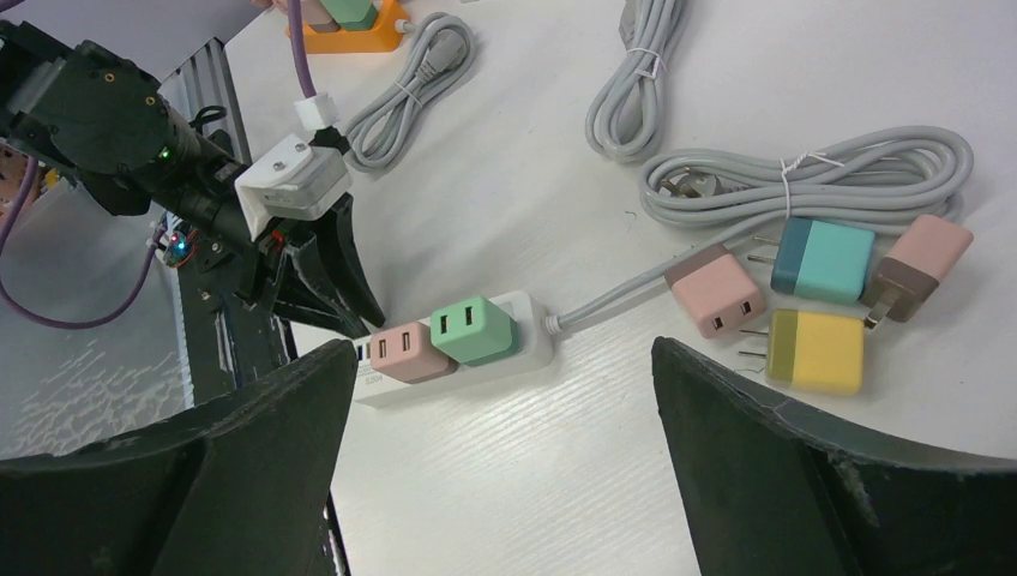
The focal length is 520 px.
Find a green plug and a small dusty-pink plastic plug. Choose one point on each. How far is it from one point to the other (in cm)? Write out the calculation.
Green plug: at (475, 330), depth ≈ 30.7 cm
Small dusty-pink plastic plug: at (718, 294), depth ≈ 30.4 cm
Difference across the image ≈ 14.5 cm
Depth difference = 30.7 - 30.4 = 0.3 cm
Total distance = sqrt(difference across the image^2 + depth difference^2) = sqrt(14.5^2 + 0.3^2) = 14.5 cm
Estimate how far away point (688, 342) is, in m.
0.332
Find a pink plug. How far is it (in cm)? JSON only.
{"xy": [920, 261], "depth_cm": 25.9}
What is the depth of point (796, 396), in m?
0.300
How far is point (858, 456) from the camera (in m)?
0.067
